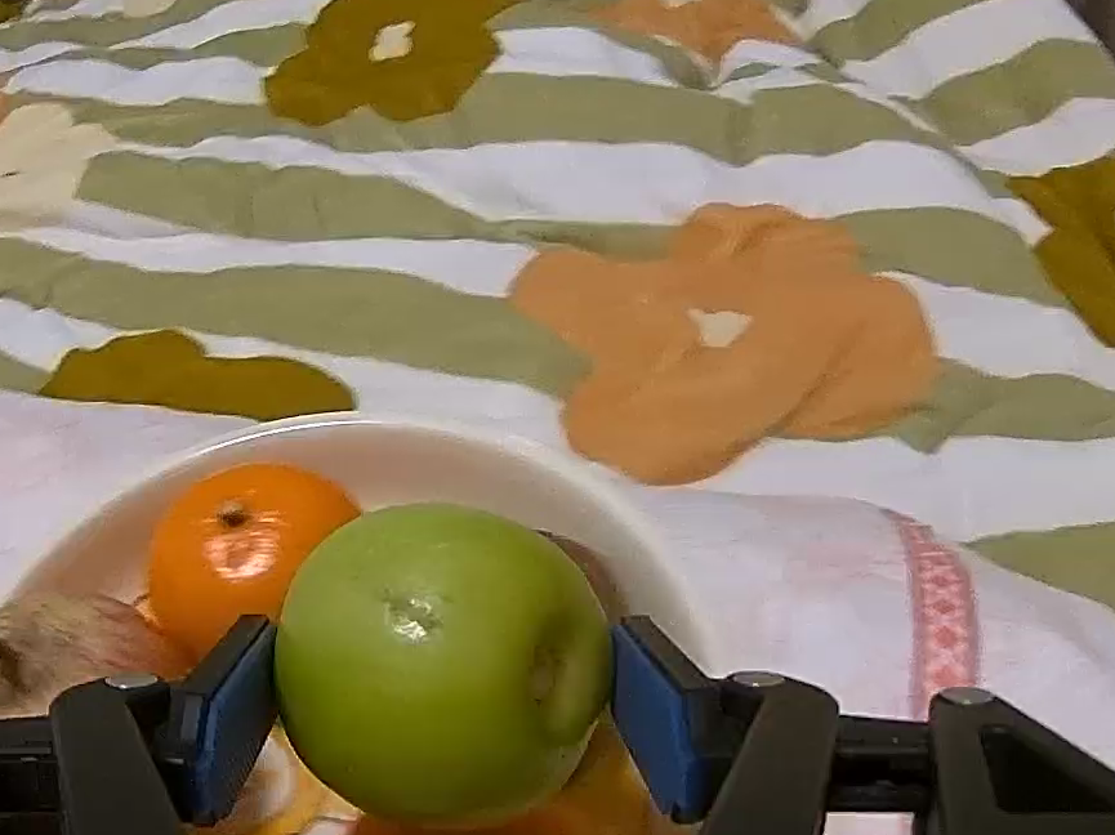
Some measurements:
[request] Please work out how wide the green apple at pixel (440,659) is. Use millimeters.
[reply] Just about 45 millimeters.
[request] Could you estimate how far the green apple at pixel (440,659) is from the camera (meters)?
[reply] 0.117 meters from the camera.
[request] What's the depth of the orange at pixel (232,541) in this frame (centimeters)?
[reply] Estimated at 22.7 centimeters.
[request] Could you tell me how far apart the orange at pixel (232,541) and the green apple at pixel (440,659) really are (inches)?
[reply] Somewhere around 4.7 inches.
